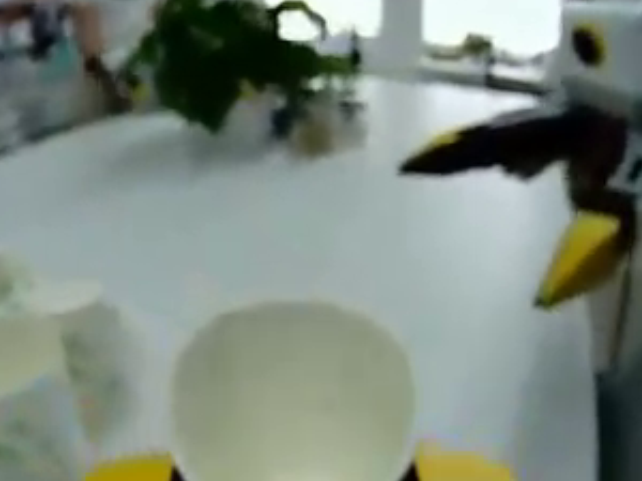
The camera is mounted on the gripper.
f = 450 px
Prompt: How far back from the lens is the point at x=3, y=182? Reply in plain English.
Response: The camera is separated from the point at x=3, y=182 by 72.7cm.

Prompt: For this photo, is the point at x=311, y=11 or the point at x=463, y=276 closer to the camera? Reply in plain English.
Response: Weighing the point at x=311, y=11 against the point at x=463, y=276 for camera distance, the nearer is the point at x=463, y=276.

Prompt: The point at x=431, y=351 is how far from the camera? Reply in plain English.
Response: Looking through the camera, the point at x=431, y=351 is about 32.5cm away.

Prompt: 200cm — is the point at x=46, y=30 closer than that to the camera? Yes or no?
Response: no

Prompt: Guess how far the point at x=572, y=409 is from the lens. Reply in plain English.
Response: The point at x=572, y=409 sits 26.3cm from the camera.

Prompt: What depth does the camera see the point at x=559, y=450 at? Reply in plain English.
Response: The z-distance from the camera to the point at x=559, y=450 is 23.4cm.

